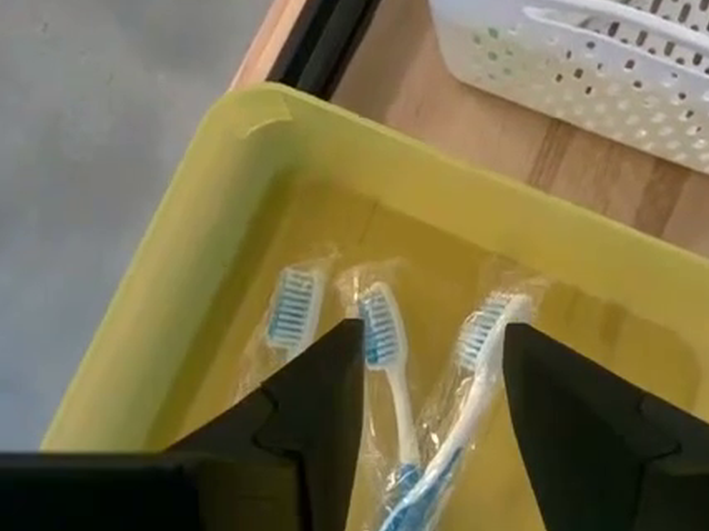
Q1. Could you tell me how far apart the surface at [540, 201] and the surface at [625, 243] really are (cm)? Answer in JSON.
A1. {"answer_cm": 2.5}

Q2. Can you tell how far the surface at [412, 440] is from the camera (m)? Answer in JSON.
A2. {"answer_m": 0.191}

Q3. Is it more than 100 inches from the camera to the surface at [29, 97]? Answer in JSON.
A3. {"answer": false}

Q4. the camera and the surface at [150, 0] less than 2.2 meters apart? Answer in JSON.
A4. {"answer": true}

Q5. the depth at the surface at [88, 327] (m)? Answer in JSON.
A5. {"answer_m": 1.163}

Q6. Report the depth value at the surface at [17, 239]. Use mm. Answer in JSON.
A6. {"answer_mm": 1231}

